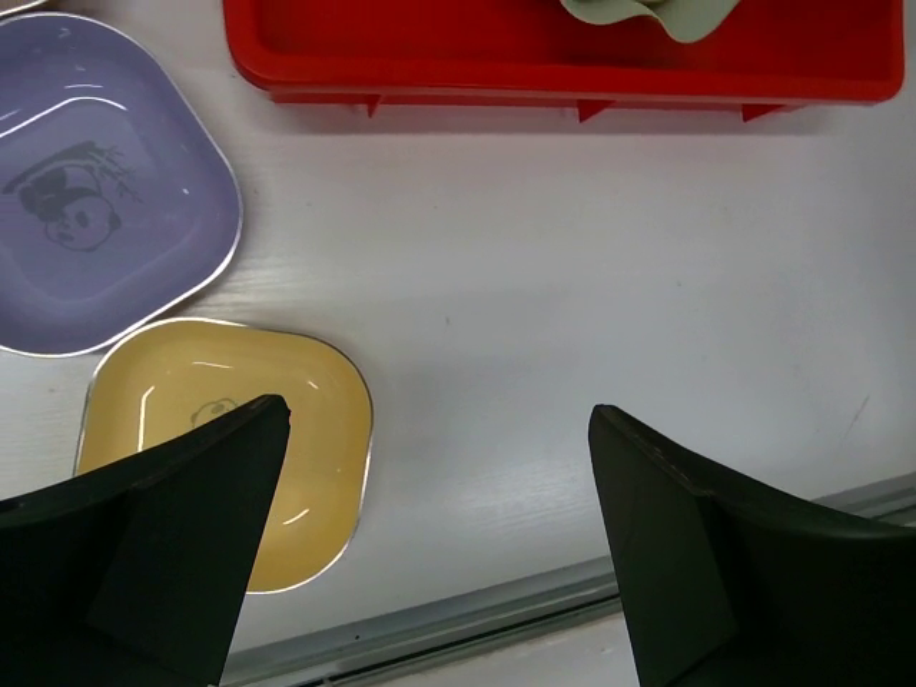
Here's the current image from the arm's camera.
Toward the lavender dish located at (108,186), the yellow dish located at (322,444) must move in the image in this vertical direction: up.
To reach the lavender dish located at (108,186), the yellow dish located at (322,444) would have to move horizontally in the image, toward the left.
